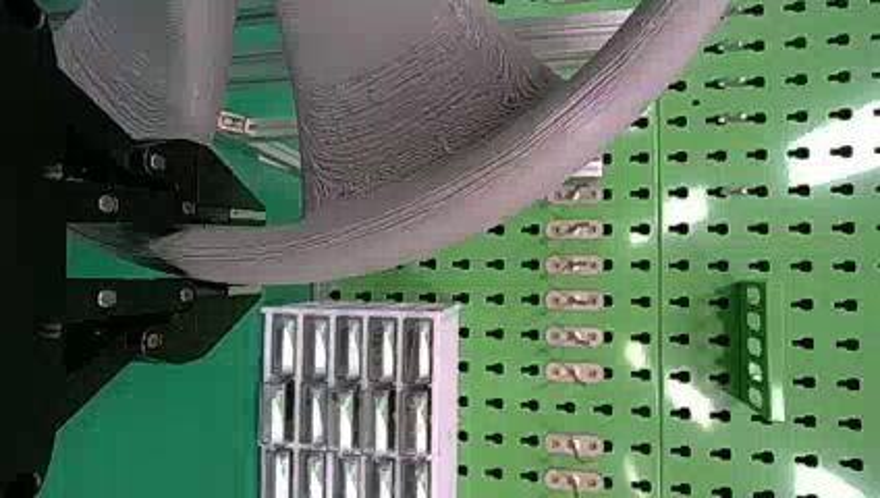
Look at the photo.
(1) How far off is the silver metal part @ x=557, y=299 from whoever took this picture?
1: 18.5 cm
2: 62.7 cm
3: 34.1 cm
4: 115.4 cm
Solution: 2
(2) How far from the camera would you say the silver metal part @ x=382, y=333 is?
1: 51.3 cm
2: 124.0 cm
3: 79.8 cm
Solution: 1
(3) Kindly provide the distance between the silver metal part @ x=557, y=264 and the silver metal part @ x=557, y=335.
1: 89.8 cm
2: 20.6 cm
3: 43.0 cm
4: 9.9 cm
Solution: 4
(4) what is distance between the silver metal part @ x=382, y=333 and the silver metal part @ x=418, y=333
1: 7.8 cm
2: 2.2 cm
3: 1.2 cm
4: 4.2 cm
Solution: 4
